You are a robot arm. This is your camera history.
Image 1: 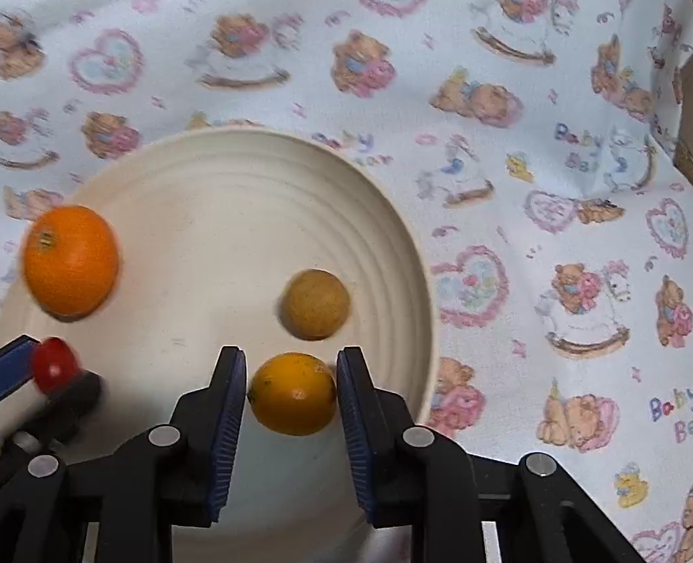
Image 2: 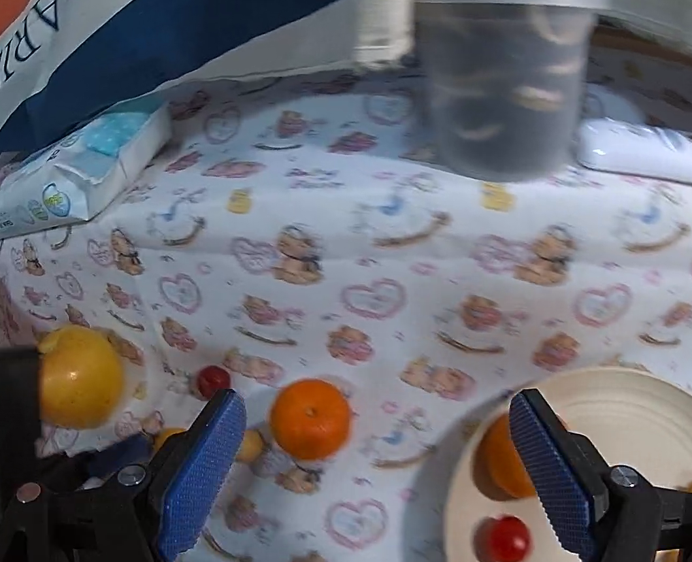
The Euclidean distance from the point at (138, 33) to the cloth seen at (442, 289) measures 0.232 meters.
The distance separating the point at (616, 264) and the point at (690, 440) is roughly 0.136 meters.
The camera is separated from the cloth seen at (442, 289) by 0.213 meters.
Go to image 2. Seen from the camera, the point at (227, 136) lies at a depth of 0.288 meters.
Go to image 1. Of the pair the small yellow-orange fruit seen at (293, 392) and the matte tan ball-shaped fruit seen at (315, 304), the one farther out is the matte tan ball-shaped fruit.
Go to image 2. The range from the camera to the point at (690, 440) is 0.170 meters.
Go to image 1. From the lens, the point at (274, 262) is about 0.166 meters away.
